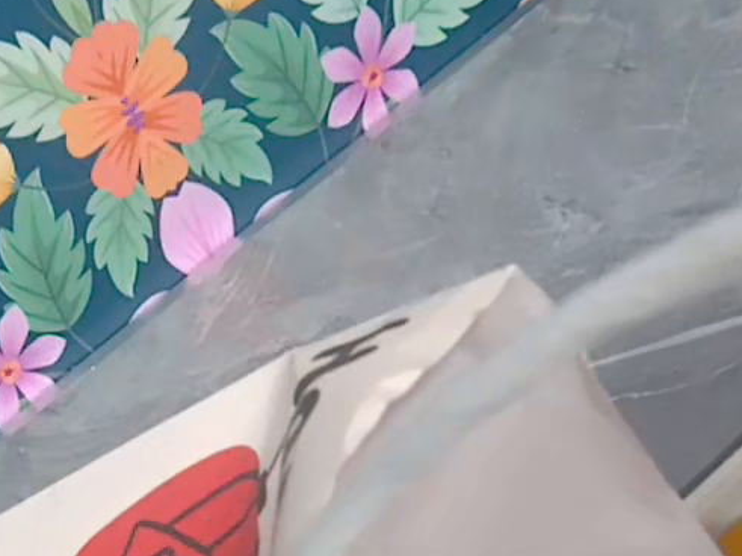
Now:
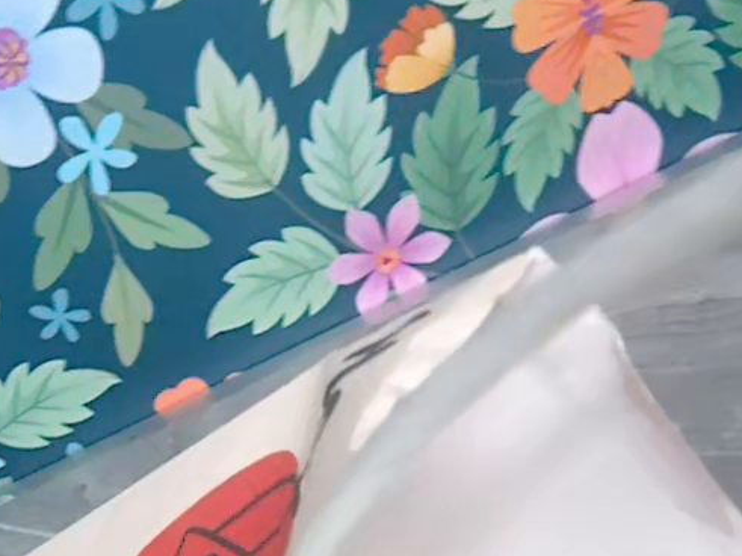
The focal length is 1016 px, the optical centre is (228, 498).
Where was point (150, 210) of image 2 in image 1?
out of view
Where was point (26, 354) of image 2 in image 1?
out of view
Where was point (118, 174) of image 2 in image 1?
out of view
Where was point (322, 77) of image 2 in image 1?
out of view
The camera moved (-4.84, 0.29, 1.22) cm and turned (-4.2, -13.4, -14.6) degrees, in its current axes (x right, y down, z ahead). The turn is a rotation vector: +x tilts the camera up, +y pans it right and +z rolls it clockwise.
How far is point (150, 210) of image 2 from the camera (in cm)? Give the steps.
In image 1: out of view, so can't triangulate
Depth by eye ≈ 50.0 cm
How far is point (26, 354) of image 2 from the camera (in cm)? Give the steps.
In image 1: out of view, so can't triangulate
Depth by eye ≈ 53.8 cm
